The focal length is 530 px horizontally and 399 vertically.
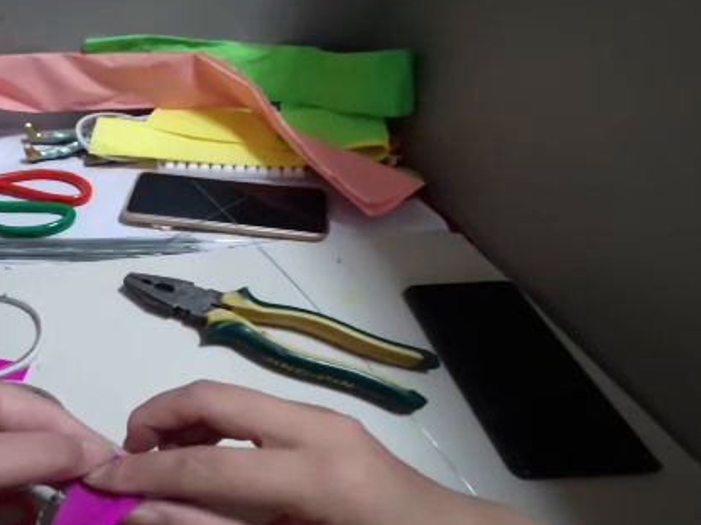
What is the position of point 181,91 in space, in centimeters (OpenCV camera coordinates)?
(-15.7, -22.7, 51.8)

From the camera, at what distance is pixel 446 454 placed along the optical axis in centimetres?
32.4

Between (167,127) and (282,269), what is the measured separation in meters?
0.243

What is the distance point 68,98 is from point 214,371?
0.401 metres

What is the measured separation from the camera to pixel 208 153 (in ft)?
1.639

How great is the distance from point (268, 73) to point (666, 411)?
475 millimetres

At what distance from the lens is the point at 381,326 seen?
1.252 feet

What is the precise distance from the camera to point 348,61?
526 mm

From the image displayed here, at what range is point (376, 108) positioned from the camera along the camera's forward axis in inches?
20.59

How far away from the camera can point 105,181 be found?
17.68 inches

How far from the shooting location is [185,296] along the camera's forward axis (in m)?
0.333

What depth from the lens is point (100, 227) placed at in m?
0.402

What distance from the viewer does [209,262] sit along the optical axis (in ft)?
1.297

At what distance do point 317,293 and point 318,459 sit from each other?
231 mm

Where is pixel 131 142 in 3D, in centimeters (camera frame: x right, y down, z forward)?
(-19.5, -15.6, 47.9)

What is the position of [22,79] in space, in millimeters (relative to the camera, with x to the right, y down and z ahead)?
(-296, -241, 448)
